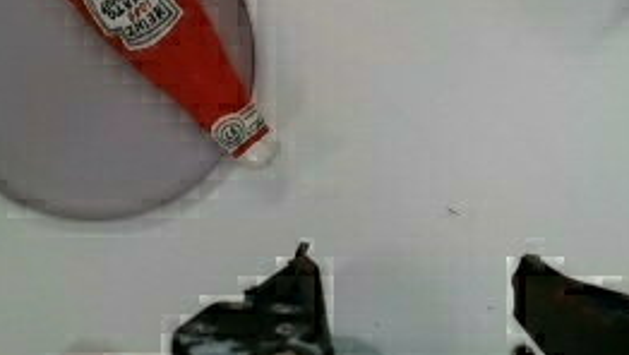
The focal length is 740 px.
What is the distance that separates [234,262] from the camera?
55.2cm

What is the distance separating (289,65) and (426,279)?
0.620 ft

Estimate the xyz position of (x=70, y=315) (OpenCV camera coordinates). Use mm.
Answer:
(-181, 102, 546)

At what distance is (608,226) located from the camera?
0.568 m

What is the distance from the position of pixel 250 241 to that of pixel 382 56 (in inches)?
6.68

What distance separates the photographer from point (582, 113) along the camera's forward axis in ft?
1.859

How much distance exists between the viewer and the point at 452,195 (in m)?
0.562

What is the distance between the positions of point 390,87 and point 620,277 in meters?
0.222

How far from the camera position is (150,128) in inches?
21.42

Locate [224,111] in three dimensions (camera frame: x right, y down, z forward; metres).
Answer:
(-0.061, -0.044, 0.494)

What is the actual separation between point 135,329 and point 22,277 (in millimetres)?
92

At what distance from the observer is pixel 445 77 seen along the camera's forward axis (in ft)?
1.842

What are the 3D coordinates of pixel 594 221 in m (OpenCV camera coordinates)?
(0.208, 0.033, 0.568)

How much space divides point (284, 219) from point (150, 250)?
0.337ft

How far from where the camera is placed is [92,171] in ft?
1.779

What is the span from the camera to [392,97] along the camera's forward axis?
0.558 metres

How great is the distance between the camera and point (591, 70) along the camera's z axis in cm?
56.6

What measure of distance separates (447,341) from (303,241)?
0.130 metres
